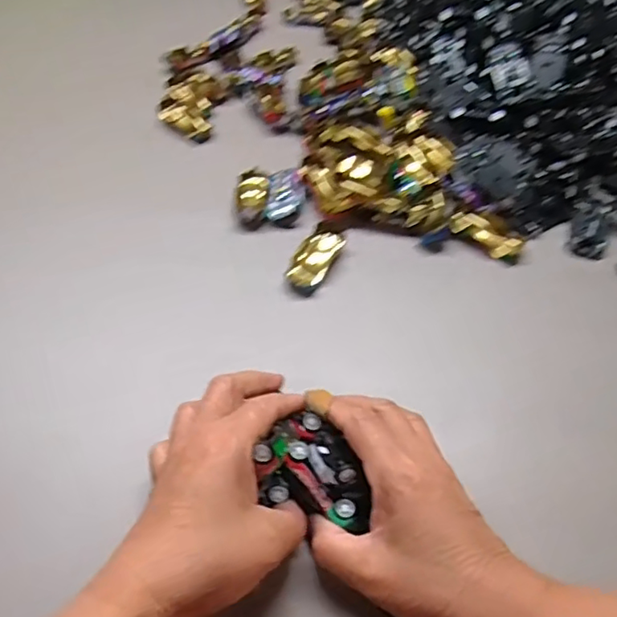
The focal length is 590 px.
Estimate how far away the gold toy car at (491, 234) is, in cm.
49.2
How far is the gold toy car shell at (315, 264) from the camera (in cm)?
46.9
